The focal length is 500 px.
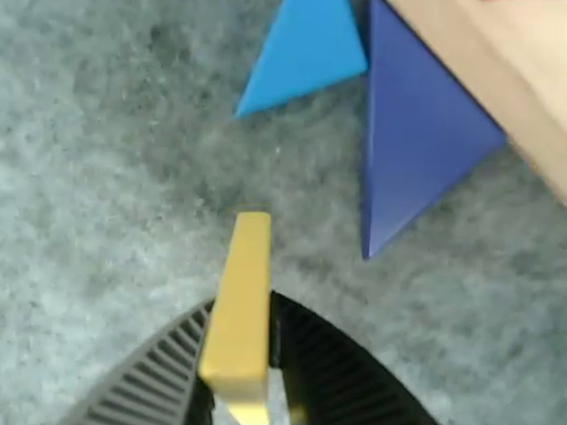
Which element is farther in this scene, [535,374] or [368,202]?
[535,374]

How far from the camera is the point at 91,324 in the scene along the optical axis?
153 millimetres

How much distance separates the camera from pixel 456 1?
0.114m

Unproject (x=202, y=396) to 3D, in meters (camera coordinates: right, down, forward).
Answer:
(-0.015, 0.035, 0.094)

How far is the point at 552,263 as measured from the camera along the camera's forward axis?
0.141m

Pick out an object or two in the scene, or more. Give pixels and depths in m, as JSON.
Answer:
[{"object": "light blue triangle", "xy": [305, 42], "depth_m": 0.117}, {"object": "dark blue triangle", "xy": [413, 141], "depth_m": 0.124}, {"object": "square wooden tray", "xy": [541, 126], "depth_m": 0.124}]

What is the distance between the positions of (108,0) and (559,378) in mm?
169

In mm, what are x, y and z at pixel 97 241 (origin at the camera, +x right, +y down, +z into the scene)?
(-53, 8, 144)

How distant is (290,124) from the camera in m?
0.131

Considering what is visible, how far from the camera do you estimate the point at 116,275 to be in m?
0.147

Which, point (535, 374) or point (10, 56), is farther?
point (535, 374)

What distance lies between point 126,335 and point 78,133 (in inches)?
2.44

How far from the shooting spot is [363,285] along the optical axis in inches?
5.72

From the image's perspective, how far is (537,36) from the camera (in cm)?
11.7

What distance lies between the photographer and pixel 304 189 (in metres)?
0.137

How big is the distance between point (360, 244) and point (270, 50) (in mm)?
59

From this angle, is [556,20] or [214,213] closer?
[556,20]

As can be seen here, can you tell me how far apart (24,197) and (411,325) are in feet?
0.385
